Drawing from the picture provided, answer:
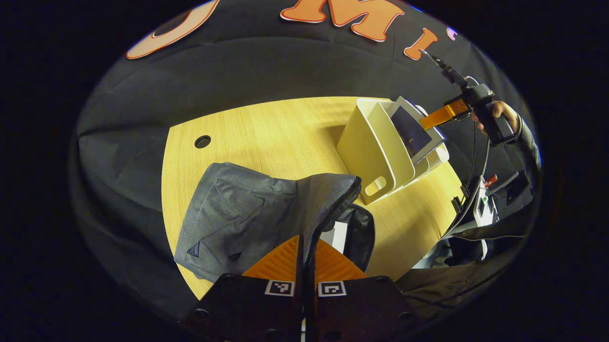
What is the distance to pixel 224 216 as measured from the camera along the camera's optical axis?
29.1cm

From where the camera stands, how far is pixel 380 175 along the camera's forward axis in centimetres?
32.0

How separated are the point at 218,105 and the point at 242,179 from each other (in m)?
0.336

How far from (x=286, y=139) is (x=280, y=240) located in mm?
319

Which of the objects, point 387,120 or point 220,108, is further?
point 220,108

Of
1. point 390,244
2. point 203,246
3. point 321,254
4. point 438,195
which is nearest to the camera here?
point 321,254

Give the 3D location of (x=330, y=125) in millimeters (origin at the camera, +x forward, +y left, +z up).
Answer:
(534, -92, 185)

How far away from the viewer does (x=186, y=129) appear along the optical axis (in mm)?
429

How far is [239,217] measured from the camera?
29.8 centimetres

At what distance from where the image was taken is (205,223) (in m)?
0.271

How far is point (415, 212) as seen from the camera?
401 millimetres

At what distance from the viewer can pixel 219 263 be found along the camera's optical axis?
0.754 ft

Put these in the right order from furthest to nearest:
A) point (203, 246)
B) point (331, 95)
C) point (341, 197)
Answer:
point (331, 95)
point (203, 246)
point (341, 197)

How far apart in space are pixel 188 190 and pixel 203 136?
0.211 meters

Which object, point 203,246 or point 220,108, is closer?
point 203,246

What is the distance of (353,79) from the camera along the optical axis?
0.530 metres

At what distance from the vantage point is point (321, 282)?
0.069m

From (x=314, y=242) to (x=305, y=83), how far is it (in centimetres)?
58.0

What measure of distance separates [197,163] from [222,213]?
0.198 m

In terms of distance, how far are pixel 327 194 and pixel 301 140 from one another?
1.184ft

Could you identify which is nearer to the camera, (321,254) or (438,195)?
(321,254)

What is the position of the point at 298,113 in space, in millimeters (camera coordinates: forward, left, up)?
(539, 20, 236)

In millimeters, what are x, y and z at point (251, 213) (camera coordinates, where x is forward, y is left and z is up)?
(309, 112, -102)
